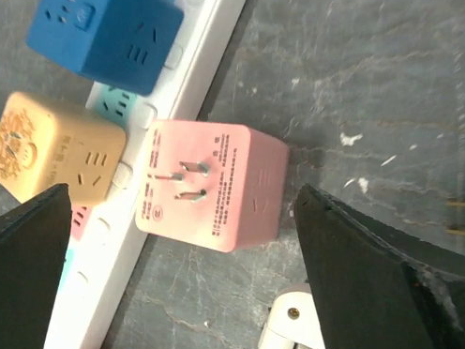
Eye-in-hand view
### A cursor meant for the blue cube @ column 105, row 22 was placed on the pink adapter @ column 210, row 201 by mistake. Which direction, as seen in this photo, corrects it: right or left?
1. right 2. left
2.

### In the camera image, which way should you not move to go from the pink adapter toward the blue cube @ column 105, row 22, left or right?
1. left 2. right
2.

